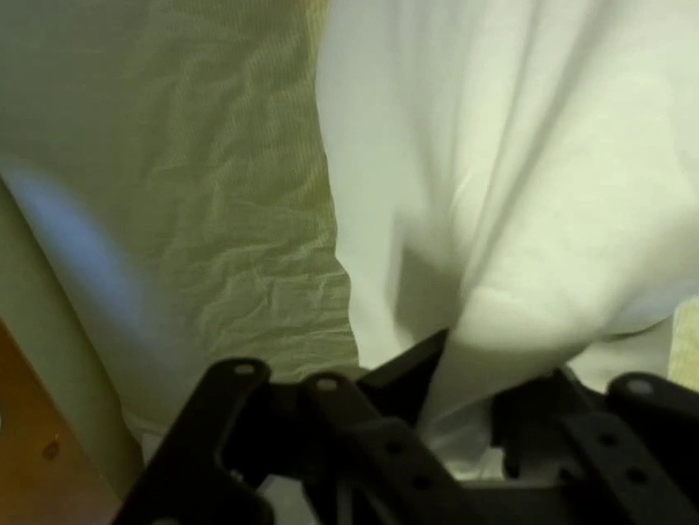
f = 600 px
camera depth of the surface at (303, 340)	131 centimeters.
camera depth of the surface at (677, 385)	12 centimeters.
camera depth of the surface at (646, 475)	9 centimeters.
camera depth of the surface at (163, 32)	97 centimeters.
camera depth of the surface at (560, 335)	13 centimeters.
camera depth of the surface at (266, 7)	87 centimeters.
